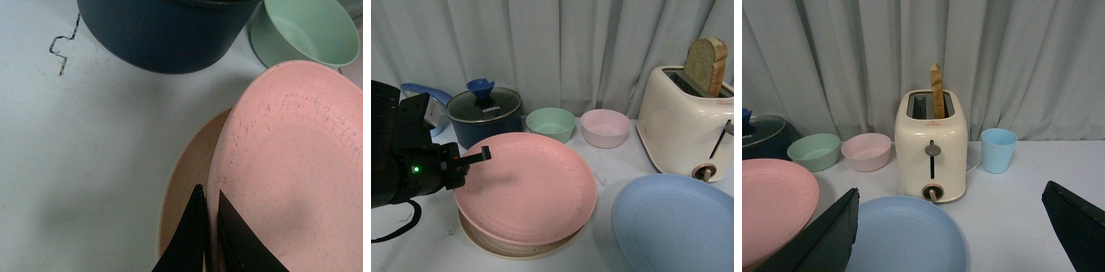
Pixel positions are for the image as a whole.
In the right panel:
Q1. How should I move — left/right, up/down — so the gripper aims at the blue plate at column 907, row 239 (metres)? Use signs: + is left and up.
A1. (0.035, -0.252)

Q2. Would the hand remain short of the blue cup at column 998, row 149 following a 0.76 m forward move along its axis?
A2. nope

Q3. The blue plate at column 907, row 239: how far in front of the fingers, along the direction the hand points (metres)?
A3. 0.157

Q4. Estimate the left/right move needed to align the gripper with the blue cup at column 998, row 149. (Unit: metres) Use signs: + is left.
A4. -0.145

